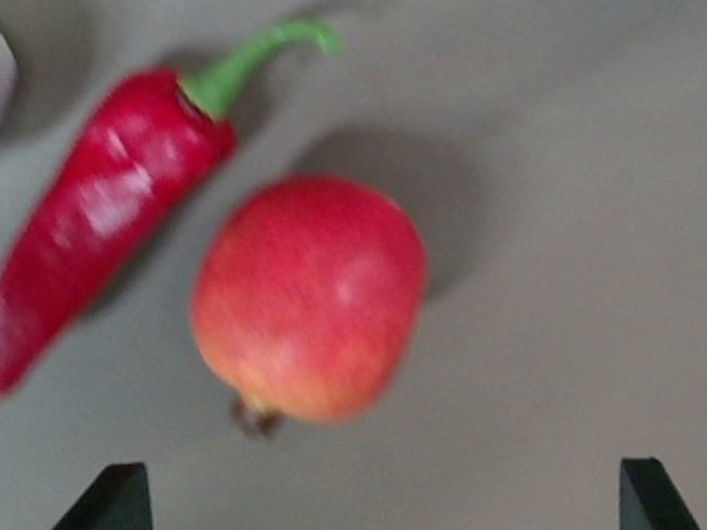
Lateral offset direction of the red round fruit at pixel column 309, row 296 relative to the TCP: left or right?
left
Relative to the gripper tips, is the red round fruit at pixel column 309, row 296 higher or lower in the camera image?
higher
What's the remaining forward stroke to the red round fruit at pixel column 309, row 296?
roughly 7.2 cm
